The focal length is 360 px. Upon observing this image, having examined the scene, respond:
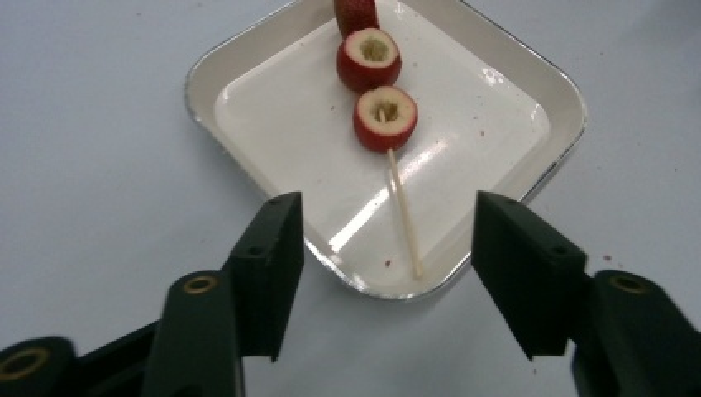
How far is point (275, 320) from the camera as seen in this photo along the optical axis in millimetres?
72

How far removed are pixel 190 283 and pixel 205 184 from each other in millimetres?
105

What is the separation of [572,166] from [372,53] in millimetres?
114

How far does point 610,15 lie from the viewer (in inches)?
8.84

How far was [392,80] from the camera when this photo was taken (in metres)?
0.177

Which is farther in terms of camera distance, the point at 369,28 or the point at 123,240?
the point at 369,28

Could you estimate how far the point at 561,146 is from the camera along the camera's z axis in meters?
0.164

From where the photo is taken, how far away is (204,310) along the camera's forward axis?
61 mm

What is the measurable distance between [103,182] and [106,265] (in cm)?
3.9

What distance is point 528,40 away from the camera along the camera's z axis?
0.695ft

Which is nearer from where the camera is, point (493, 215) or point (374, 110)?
point (493, 215)

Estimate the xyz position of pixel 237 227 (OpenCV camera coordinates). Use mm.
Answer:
(-49, 12, 156)

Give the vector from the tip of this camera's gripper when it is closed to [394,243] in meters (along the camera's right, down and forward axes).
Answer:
(0.009, 0.012, 0.041)

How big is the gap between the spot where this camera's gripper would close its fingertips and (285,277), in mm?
41

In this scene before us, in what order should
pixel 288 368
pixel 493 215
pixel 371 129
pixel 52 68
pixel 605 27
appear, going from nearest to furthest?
pixel 493 215
pixel 288 368
pixel 371 129
pixel 52 68
pixel 605 27

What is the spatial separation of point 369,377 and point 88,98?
0.614 feet

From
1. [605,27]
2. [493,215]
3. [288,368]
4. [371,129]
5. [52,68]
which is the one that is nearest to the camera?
[493,215]

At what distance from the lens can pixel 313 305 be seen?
14.5 cm

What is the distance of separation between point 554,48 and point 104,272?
25.9cm

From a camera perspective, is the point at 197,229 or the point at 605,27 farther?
the point at 605,27

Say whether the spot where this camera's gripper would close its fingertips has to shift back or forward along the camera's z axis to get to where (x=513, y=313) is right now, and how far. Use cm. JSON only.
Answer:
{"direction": "back", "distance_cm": 3.2}

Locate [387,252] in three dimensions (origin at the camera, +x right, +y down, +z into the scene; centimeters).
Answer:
(1.6, 2.3, 15.3)

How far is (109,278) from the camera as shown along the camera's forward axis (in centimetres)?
14.5

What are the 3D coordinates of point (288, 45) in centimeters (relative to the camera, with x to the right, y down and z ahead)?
(-3.4, -8.4, 19.5)

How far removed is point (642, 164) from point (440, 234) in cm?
11.6

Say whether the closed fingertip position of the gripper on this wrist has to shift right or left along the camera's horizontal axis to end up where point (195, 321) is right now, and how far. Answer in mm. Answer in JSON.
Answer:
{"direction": "left", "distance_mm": 35}

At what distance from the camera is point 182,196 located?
0.526 ft
